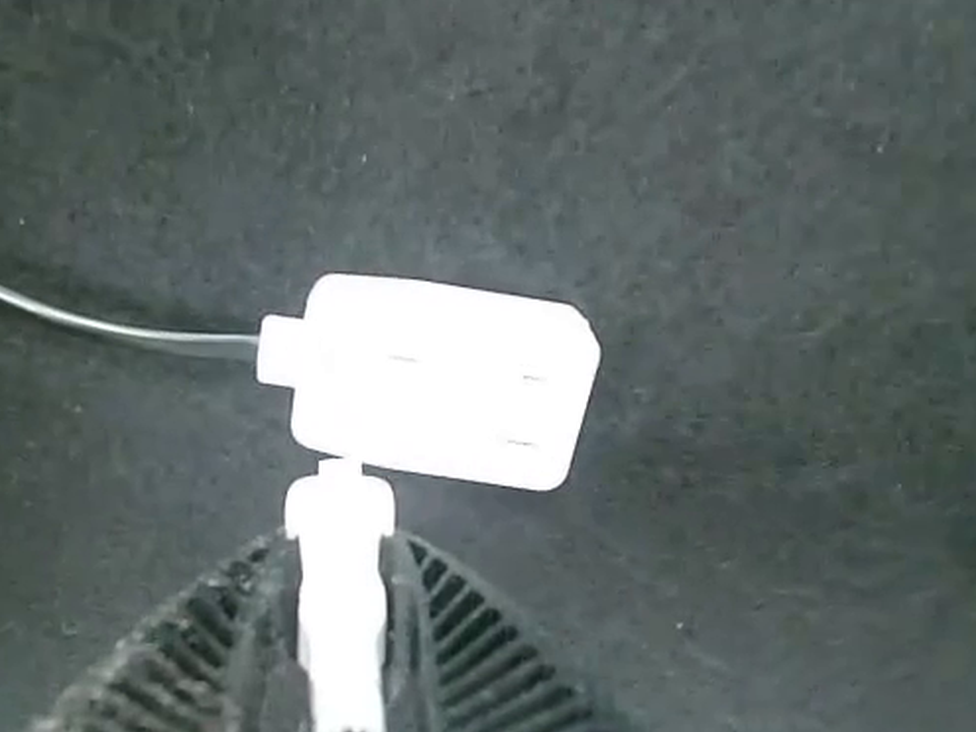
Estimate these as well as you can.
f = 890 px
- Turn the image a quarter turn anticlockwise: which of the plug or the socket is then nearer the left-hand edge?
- the socket
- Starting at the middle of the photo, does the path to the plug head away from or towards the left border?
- towards
